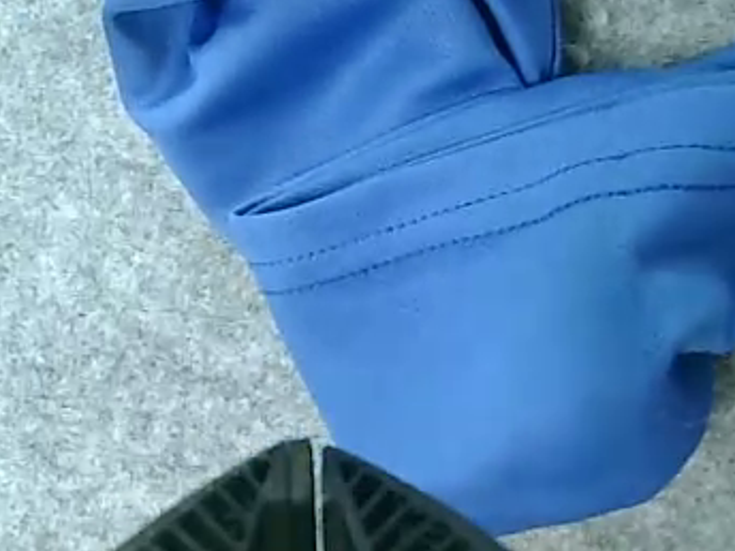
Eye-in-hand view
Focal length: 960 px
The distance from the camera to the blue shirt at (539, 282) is 0.18 m.
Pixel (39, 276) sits 0.26 m from the camera.
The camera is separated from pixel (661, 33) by 0.22 m.
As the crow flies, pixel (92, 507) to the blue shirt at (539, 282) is 0.15 m.
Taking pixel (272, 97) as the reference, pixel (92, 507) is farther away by 0.06 m.
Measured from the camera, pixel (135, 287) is 0.26 m away.
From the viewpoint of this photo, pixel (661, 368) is 0.17 m away.
